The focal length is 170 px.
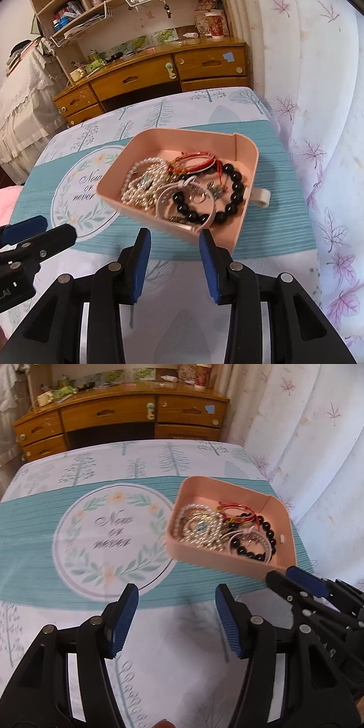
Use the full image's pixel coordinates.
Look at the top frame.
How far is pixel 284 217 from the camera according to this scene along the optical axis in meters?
0.172

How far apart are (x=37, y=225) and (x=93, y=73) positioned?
3.431 feet

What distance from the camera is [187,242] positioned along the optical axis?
0.599 ft

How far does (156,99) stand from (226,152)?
11.48 inches

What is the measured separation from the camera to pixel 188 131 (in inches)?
8.94

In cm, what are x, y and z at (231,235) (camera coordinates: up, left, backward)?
(-5.7, -5.4, -17.4)

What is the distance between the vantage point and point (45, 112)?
0.874 meters

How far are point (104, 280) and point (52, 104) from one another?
1.390 metres

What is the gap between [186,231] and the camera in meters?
0.143

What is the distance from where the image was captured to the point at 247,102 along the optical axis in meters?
0.329

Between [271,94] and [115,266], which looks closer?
[115,266]

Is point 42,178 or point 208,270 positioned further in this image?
point 42,178

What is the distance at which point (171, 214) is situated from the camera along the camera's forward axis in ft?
0.667

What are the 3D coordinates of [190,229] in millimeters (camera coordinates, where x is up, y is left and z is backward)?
(-41, -8, -144)

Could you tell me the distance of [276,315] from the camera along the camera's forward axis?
0.051m

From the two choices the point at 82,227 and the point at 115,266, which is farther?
the point at 82,227

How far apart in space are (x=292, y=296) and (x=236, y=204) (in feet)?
0.450
